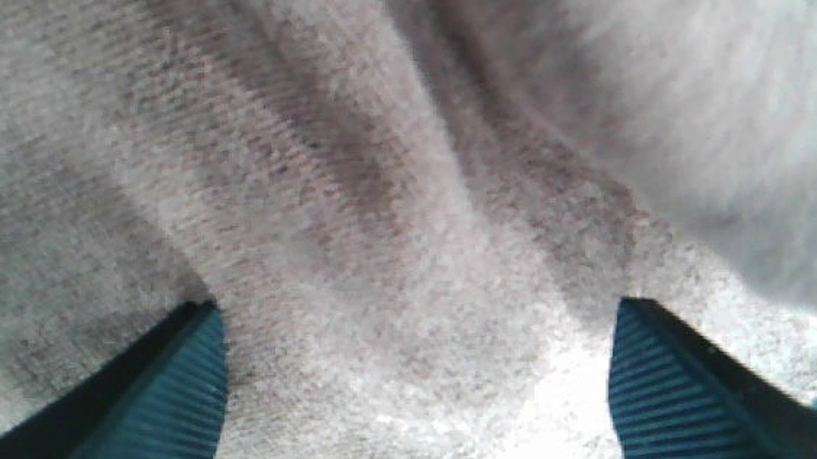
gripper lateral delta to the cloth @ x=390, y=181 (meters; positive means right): -0.004
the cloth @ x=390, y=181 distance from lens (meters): 0.112
